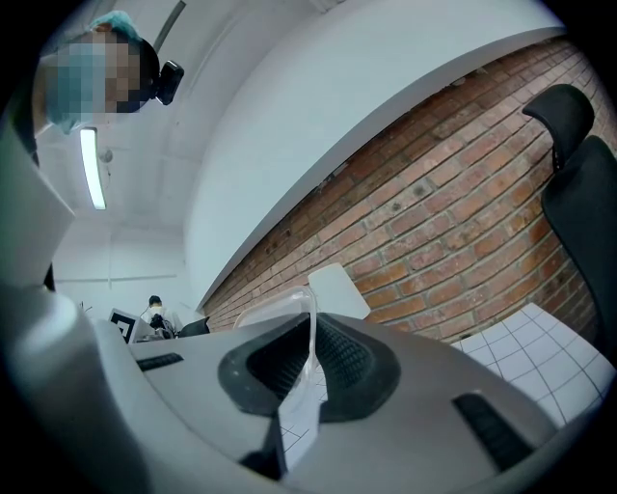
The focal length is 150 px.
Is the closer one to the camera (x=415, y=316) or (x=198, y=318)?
(x=415, y=316)

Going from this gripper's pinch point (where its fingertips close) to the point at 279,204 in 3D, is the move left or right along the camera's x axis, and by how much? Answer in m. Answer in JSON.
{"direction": "left", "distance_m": 0.123}

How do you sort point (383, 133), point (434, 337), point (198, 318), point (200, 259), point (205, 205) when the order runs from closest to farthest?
1. point (434, 337)
2. point (383, 133)
3. point (205, 205)
4. point (200, 259)
5. point (198, 318)

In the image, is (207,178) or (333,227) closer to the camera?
(333,227)

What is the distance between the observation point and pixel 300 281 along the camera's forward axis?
66.0 centimetres

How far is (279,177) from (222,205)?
2.098 ft

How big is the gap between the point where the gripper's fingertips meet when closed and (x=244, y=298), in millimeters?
1105

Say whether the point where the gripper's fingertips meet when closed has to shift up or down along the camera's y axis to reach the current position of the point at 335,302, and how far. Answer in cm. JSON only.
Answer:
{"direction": "down", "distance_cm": 10.2}

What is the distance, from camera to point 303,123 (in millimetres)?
464

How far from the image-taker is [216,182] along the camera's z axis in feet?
3.431

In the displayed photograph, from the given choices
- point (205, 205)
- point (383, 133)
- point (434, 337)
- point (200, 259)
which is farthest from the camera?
point (200, 259)

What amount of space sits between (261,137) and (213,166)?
884mm

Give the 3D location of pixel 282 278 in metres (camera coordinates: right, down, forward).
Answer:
(-0.150, 0.175, 0.735)

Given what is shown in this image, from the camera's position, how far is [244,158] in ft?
2.418

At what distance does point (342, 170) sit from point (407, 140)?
0.834ft

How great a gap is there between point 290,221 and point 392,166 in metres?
0.486

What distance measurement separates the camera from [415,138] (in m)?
0.354

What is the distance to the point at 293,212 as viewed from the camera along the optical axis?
2.240 ft

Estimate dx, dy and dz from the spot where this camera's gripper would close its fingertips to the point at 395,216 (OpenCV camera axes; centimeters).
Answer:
(26.8, -14.0, 30.9)

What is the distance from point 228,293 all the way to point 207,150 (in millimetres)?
1765

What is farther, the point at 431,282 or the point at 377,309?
the point at 377,309

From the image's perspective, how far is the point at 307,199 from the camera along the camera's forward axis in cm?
63.1

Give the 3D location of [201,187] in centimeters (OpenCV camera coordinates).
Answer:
(-128.3, -66.2, 140.4)

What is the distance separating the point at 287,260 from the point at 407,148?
2.207 feet

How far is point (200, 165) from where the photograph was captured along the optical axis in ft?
5.375

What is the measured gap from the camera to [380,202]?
17.48 inches

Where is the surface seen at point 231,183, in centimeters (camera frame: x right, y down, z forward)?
(-51.3, -38.8, 82.7)
